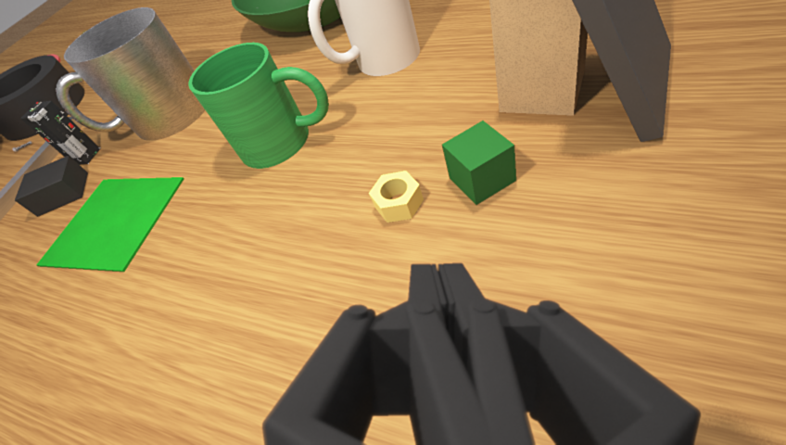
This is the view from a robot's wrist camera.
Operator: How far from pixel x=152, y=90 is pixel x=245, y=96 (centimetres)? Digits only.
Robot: 16
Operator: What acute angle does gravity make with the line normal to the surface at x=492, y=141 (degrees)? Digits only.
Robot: 0
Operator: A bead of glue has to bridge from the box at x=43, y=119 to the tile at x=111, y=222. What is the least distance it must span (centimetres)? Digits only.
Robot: 5
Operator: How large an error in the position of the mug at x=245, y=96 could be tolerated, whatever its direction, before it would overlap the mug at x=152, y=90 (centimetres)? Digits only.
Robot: 9
